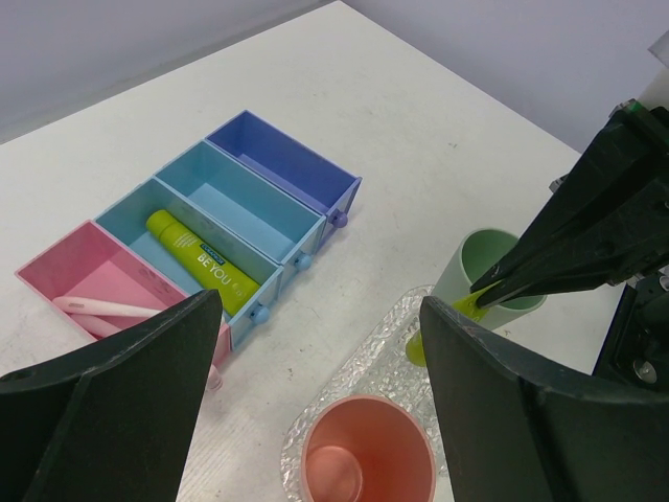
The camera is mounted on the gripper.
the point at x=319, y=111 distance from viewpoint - 62 cm
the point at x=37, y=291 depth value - 34 cm
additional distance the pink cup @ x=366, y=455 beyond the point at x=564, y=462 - 29 cm
